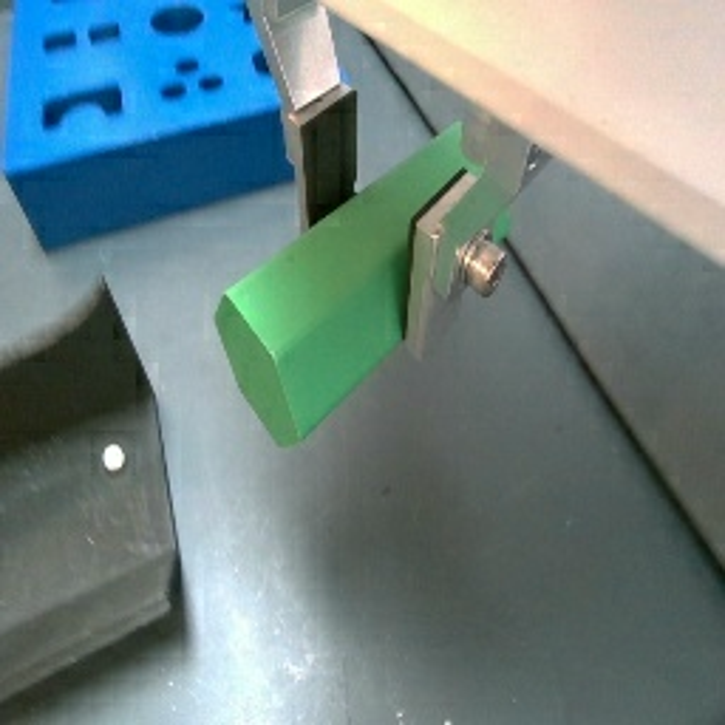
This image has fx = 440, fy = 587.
Comparing the spot at pixel column 474, row 426 with the spot at pixel column 284, row 293, the object at greater depth is the spot at pixel column 474, row 426.
The segment joining the board at pixel column 114, row 128 and the spot at pixel column 672, row 559 has a length of 38.0cm.
Given the spot at pixel column 295, row 488 and the board at pixel column 114, row 128, the farther one from the lens is the board at pixel column 114, row 128.
The camera depth at the spot at pixel column 397, row 321 is 13.5cm.
